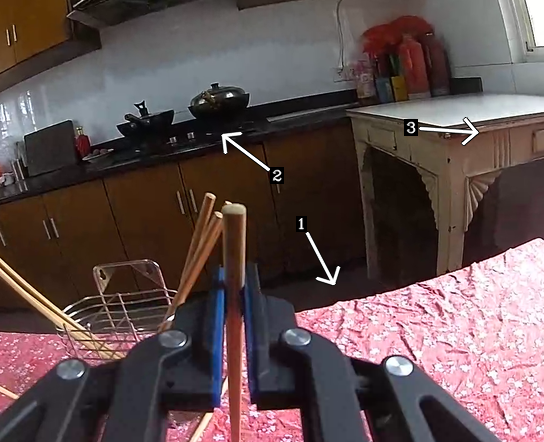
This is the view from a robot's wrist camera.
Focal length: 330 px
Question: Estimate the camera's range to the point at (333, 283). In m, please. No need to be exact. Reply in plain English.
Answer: I'd say 1.6 m.

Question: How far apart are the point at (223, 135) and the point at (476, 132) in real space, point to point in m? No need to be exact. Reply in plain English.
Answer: Around 1.1 m, point to point.

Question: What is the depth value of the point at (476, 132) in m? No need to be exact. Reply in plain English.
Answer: Close to 0.6 m.

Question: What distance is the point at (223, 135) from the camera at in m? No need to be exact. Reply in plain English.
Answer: Somewhere near 1.4 m.

